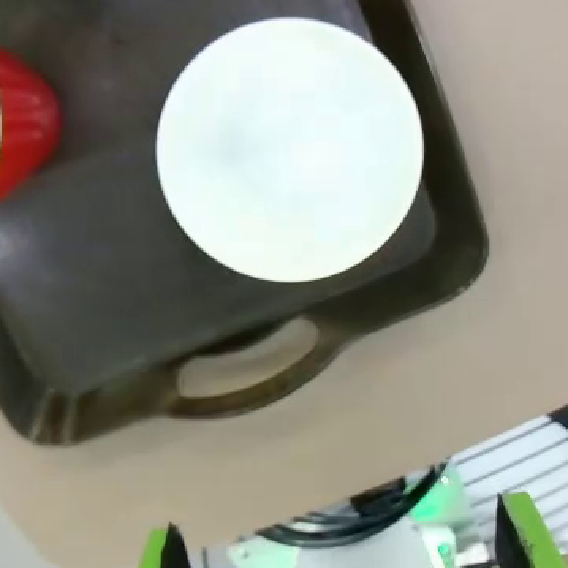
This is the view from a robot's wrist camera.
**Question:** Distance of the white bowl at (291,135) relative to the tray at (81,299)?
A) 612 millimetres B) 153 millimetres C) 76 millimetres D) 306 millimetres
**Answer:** B) 153 millimetres

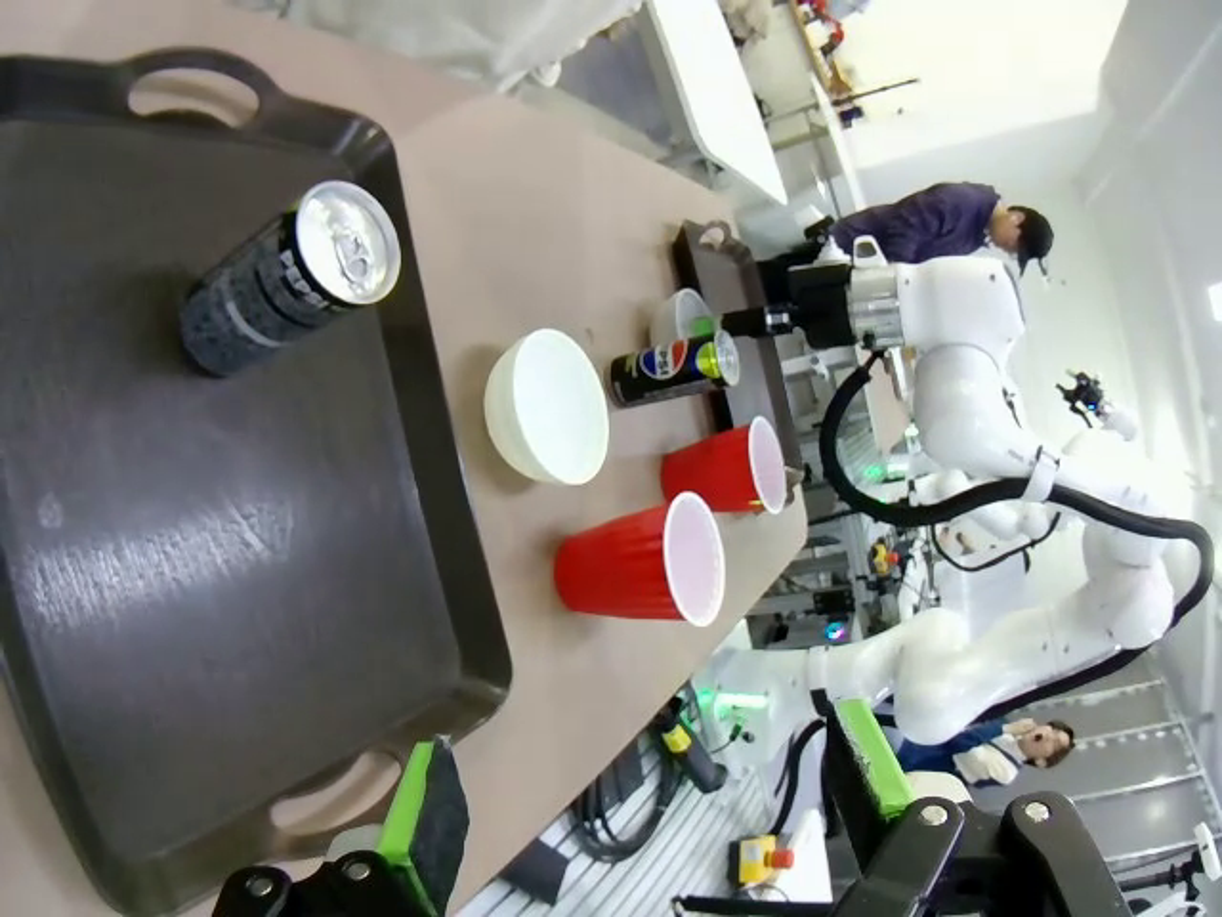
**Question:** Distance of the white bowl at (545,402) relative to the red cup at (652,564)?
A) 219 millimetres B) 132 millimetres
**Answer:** B) 132 millimetres

